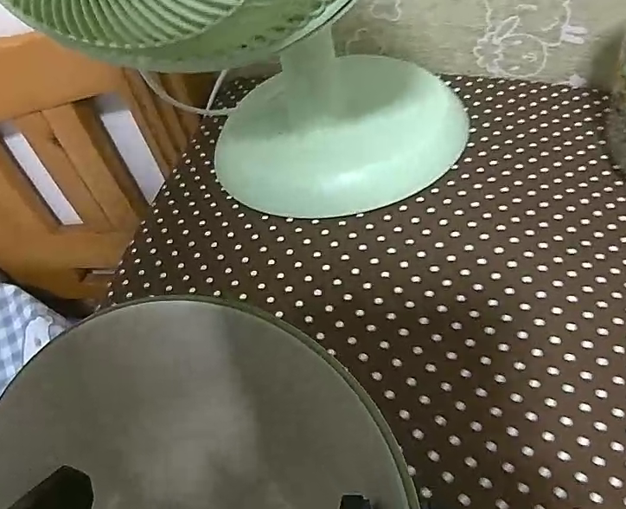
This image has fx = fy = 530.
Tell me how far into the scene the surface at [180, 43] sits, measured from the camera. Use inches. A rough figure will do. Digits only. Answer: 8
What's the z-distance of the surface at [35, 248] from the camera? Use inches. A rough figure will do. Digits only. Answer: 28
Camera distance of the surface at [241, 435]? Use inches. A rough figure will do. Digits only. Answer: 5
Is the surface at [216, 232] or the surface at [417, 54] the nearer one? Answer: surface at [216, 232]
